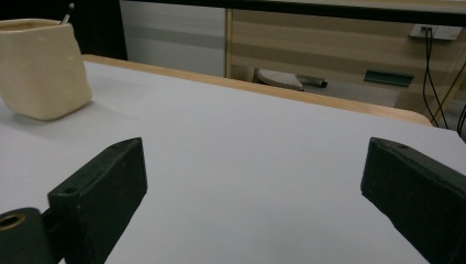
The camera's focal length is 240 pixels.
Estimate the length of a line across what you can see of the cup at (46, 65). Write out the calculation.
Real size ≈ 13.4 cm
Endpoints: (46, 19), (46, 120)
Size in pixels = 120 - 19 = 101 px
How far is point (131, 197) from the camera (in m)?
0.082
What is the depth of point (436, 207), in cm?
6.4
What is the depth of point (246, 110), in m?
0.351
